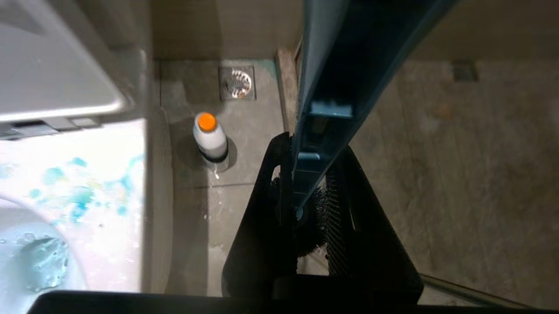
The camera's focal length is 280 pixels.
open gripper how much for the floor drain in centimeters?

9.6 centimetres

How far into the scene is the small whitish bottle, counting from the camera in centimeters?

50.6 centimetres

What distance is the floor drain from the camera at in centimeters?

76.6 centimetres

